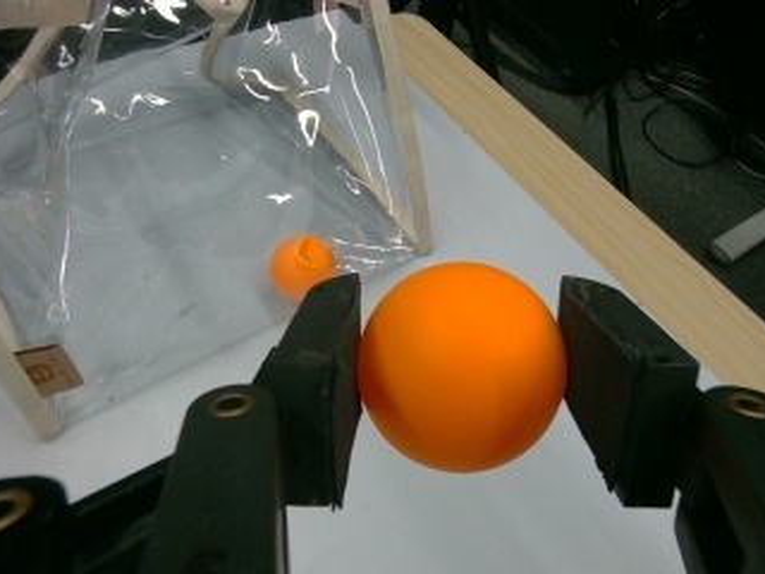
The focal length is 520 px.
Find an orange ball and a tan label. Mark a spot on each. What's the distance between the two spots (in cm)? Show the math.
Orange ball: at (304, 261), depth ≈ 30.3 cm
Tan label: at (46, 364), depth ≈ 23.8 cm
Difference across the image ≈ 11.7 cm
Depth difference = 30.3 − 23.8 = 6.5 cm
Total distance = √(difference across the image² + depth difference²) = √(11.7² + 6.5²) = 13.4 cm
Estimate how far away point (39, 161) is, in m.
0.353
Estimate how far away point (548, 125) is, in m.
1.524
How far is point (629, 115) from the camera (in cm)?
160.7
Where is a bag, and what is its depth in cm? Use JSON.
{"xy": [187, 135], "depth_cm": 39.3}
